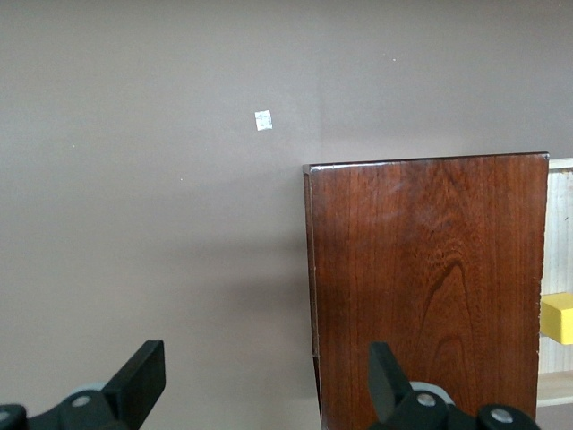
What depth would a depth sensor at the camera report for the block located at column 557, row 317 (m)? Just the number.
0.447
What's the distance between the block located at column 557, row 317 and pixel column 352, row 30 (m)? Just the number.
0.501
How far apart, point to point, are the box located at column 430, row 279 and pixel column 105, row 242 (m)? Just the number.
0.511
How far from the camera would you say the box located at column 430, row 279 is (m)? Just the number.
0.384
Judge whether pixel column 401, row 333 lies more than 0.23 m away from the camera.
yes
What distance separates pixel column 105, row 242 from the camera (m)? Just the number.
0.585
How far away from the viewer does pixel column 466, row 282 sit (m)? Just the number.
0.385
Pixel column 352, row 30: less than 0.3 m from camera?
no
